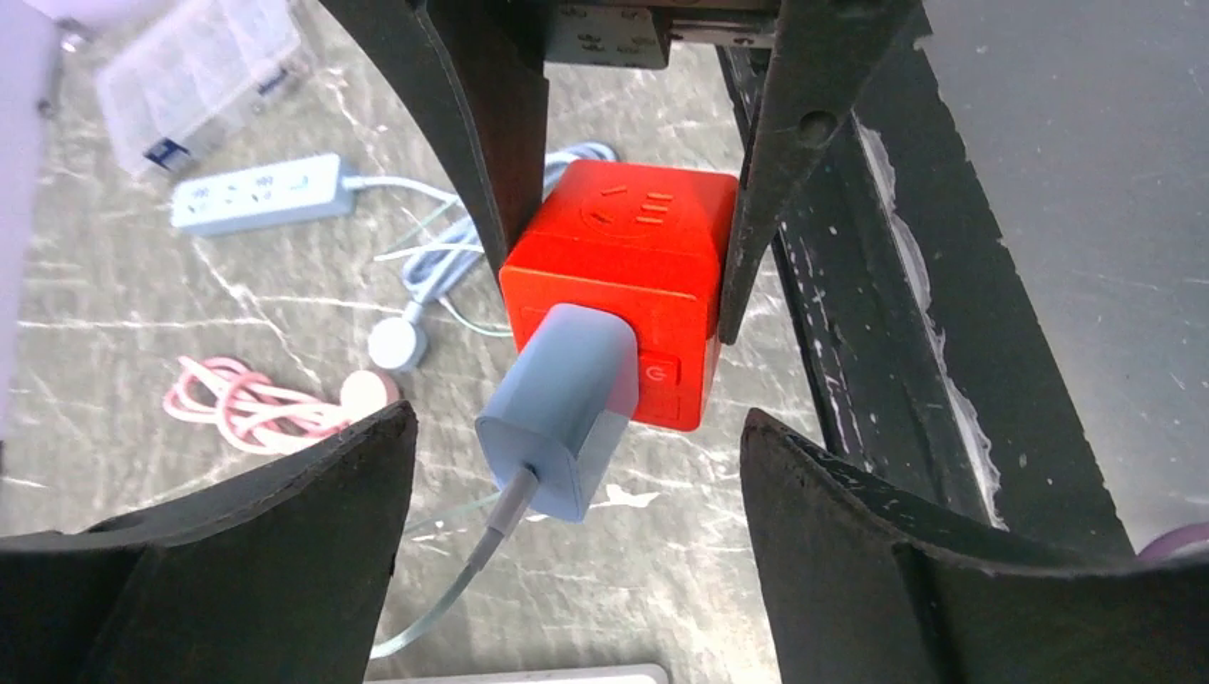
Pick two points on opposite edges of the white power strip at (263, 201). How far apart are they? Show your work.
True size ≈ 4.8 cm
Edges: (258, 167), (267, 225)
Apparent size = sqrt((267 - 258)^2 + (225 - 167)^2) = 59 px
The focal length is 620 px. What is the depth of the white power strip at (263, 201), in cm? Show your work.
Depth = focal length * true size / apparent size = 620 * 4.8 / 59 = 50.4 cm
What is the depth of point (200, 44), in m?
0.56
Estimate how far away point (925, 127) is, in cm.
37.7
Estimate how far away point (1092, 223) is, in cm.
33.9
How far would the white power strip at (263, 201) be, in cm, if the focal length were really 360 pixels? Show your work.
Depth = focal length * true size / apparent size = 360 * 4.8 / 59 = 29.3 cm
